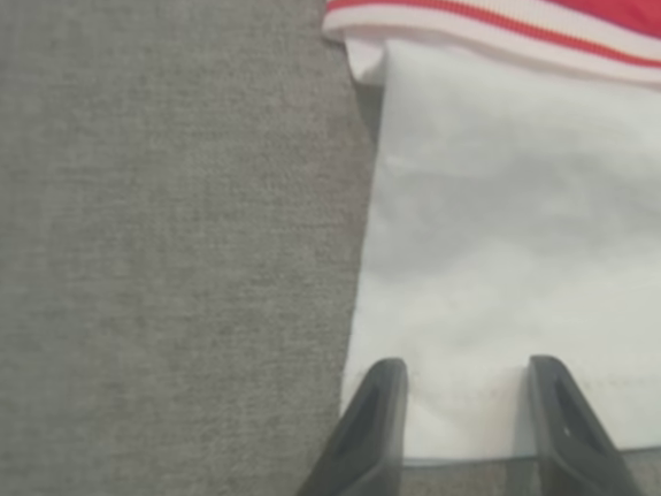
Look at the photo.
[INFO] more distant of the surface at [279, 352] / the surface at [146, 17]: surface at [146, 17]
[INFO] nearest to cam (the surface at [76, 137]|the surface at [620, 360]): surface at [620, 360]
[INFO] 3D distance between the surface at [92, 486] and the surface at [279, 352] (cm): 3.6
